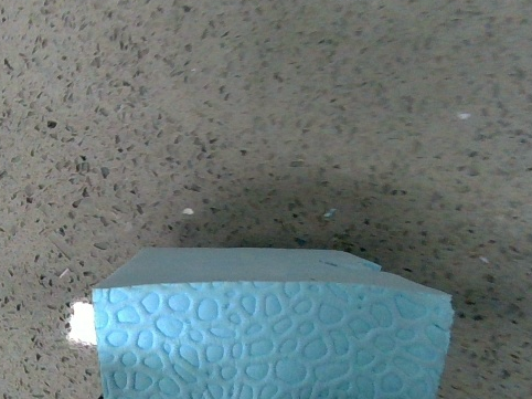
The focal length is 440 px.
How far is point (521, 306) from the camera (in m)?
0.132
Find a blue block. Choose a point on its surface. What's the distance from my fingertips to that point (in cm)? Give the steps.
Where the fingertips would meet: at (237, 361), depth ≈ 10.0 cm
Blue block: at (272, 376), depth ≈ 6.8 cm
Forward = object depth - fingertip depth = 6.8 - 10.0 = -3.2 cm
Right of the fingertips ≈ 0.3 cm
Down from the fingertips ≈ -0.5 cm
Straight-line distance = √(forward² + right² + down²) = √((-3.2)² + 0.3² + (-0.5)²) = 3.3 cm
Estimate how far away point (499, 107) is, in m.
0.127
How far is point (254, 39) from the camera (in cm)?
13.2
